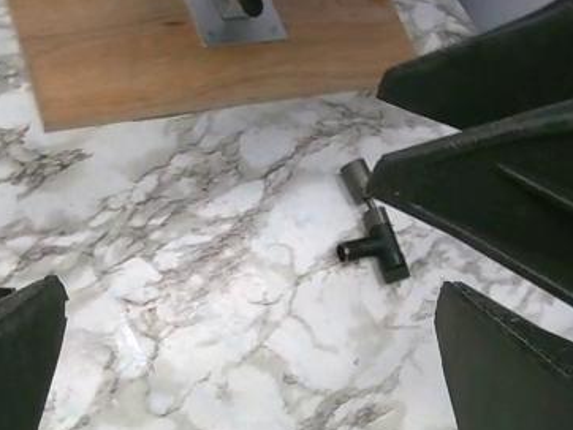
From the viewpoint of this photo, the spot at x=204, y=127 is 60.4 centimeters away.
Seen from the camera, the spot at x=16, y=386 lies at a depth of 12.2 centimeters.
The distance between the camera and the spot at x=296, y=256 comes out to 58.7 centimeters.
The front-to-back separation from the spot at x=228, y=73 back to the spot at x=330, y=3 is 9.8 centimeters.
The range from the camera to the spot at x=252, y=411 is 51.2 centimeters.
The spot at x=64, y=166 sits 53.1 centimeters from the camera.
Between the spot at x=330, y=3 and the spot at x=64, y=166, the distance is 37.1 centimeters.
